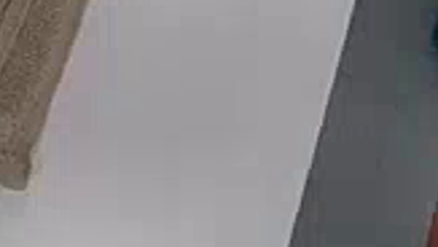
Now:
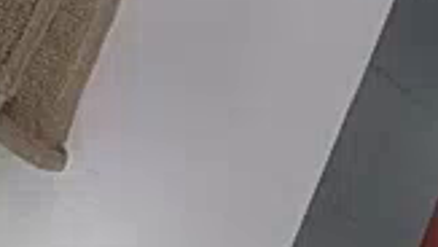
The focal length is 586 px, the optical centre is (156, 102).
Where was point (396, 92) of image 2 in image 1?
[379, 105]
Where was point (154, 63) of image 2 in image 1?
[125, 64]
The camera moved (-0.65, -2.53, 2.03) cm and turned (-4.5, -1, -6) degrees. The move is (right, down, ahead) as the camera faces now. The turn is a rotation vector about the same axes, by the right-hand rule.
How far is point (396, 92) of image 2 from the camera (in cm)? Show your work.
In image 1: (379, 105)
Lens distortion: small
With the camera's turn undone = (379, 105) rotated by (4.5, 1, 6) degrees = (392, 83)
Parallax in y = 83 - 92 = -9 px, too small to triangulate
Depth ≈ 167.7 cm
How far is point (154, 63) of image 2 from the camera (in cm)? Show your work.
In image 1: (125, 64)
Lens distortion: small
With the camera's turn undone = (125, 64) rotated by (4.5, 1, 6) degrees = (142, 15)
Parallax in y = 15 - 63 = -48 px
Pixels from centre = 15 - 102 = -87 px
Depth = (focal length × move down - pixels from centre × move ahead) / parallax = (586 × (-2.53) - (-87) × 2.03) / (-48) = (-1482.58 - (-176.61)) / (-48) = -1305.97 / (-48) = 27.2 cm
